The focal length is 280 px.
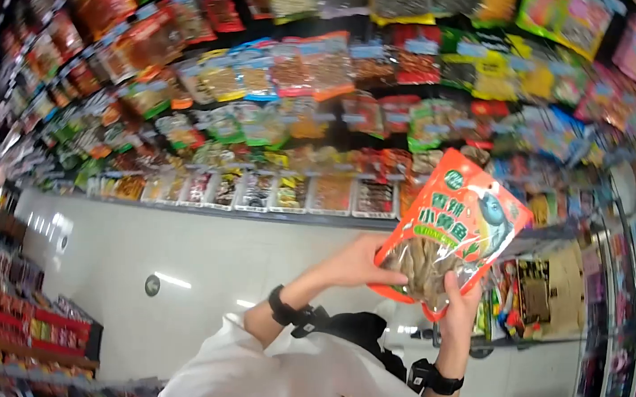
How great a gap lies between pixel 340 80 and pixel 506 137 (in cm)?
75.8

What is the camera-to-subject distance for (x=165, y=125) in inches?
50.03

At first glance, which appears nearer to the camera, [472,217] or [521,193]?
[472,217]

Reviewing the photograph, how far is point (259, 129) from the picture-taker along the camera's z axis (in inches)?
48.29

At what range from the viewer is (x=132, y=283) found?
1707mm

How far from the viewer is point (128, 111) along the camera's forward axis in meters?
1.16

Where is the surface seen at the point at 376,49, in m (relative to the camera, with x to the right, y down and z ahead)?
(0.183, -0.479, 0.776)

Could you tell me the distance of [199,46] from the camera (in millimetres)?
973

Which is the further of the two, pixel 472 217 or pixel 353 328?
pixel 353 328

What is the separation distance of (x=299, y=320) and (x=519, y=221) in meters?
0.38

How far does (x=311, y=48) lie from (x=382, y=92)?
324 mm

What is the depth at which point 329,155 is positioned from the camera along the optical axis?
1.33m

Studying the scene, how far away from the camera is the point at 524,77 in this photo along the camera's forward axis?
0.67m

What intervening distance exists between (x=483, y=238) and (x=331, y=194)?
1.31m

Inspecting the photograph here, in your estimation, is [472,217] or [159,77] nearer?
[472,217]

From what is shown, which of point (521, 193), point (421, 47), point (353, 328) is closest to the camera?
point (421, 47)

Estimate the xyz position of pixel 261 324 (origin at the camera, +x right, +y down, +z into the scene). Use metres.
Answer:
(-0.090, 0.198, 0.394)

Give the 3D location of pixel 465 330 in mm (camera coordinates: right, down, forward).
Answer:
(225, 202, 341)

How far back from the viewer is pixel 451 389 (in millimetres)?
336

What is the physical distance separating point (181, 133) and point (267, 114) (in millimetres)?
564

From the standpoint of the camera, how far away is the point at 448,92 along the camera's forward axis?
916 millimetres

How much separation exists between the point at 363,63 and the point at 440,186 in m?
0.64

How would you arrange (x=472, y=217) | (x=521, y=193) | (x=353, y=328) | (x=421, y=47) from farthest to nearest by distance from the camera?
(x=521, y=193), (x=353, y=328), (x=421, y=47), (x=472, y=217)
